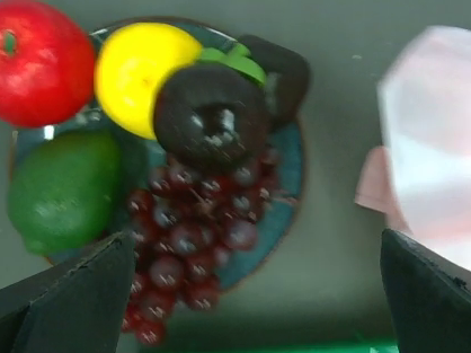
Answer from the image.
What is the lateral distance, with direction, from the gripper tips to the small teal dish seen at [290, 173]? Right: 25mm.
What is the current distance between the fingertips and the green avocado seen at [67, 191]? Roughly 166mm.
What's the camera's distance to the dark brown fruit seen at [213, 115]? Roughly 226mm.
Measure how far the yellow citrus seen at [143, 72] is from the gripper's fingertips. Roughly 160mm.
Check: the red round fruit seen at [27, 60] lies to the left of the end effector? Yes.
